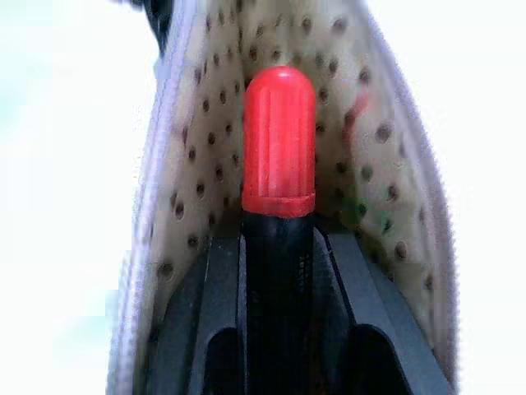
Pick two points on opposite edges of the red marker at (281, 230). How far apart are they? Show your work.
Real size: about 1.7 cm
Opposite edges: (242, 230), (312, 231)
Size in pixels = sqrt((312 - 242)^2 + (231 - 230)^2) = 70 px
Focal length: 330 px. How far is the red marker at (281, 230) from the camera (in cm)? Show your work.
Distance from the camera = focal length * real size / size in pixels = 330 * 1.7 / 70 = 8.0 cm
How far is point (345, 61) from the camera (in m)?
0.085
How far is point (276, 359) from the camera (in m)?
0.080
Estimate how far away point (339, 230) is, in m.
0.077
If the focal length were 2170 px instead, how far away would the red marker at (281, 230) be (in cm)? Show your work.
Distance from the camera = focal length * real size / size in pixels = 2170 * 1.7 / 70 = 52.7 cm
